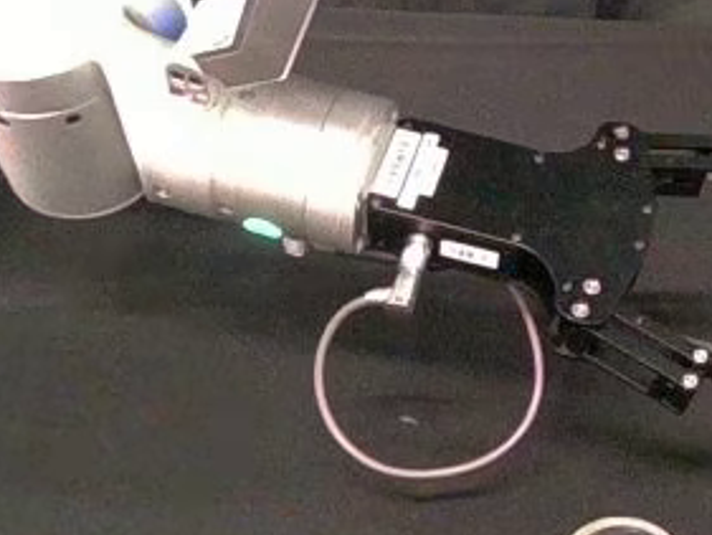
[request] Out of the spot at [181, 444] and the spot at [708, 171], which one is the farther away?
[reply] The spot at [181, 444].
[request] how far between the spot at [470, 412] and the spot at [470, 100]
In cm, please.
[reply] 28.7 centimeters.
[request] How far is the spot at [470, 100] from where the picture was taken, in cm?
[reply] 65.0 centimeters.
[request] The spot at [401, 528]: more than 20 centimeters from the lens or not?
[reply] Yes.
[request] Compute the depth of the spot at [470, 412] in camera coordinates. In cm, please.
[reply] 42.1 centimeters.
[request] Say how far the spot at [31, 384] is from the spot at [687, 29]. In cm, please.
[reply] 54.5 centimeters.
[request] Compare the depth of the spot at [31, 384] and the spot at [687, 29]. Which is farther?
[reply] The spot at [687, 29].
